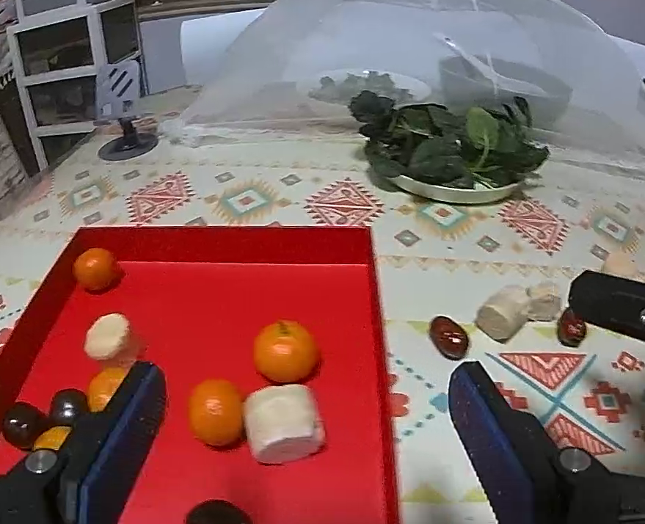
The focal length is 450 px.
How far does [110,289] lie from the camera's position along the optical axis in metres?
0.32

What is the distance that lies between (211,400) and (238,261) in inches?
5.84

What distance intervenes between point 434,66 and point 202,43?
0.59 meters

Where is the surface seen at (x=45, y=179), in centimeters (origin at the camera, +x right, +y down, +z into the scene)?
(-34.0, -9.9, 47.3)

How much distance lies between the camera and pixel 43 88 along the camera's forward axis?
4.233 ft

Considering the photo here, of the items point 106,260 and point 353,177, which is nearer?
point 106,260

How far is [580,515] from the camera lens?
0.06 meters

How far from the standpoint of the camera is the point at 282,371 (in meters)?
0.24

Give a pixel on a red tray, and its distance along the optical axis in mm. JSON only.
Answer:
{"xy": [356, 256], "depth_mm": 338}

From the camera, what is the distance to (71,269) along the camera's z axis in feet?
1.03

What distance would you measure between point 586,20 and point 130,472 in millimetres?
675

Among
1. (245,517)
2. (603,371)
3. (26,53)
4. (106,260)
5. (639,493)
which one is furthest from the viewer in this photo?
(26,53)

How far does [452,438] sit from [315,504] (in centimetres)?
8.3

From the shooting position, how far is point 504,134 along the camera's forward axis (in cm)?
40.7

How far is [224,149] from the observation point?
51.6 centimetres

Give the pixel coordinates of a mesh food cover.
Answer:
(430, 43)

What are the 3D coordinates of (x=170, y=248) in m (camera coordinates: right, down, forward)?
(-0.118, -0.010, 0.336)

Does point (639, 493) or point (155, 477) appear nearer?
point (639, 493)

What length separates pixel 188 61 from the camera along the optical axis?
36.88 inches
